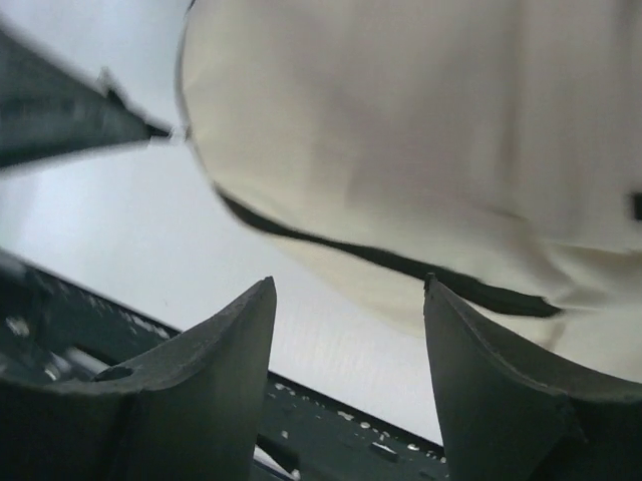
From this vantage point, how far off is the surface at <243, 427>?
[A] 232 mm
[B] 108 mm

B

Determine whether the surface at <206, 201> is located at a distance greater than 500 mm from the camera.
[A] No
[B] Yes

A

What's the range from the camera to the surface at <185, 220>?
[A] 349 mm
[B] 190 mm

A

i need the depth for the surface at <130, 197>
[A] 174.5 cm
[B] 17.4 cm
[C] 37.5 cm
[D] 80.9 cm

C

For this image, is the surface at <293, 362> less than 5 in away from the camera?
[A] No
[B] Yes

A

